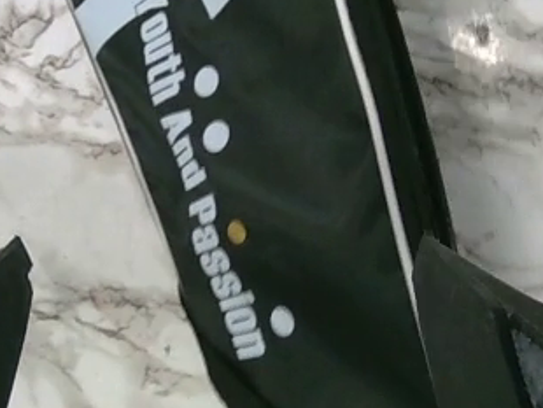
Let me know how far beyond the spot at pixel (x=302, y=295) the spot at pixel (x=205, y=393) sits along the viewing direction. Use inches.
3.3 in

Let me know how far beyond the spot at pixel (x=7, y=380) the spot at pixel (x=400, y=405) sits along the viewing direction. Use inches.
4.1 in

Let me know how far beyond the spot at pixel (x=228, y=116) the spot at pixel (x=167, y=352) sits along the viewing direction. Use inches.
3.2 in

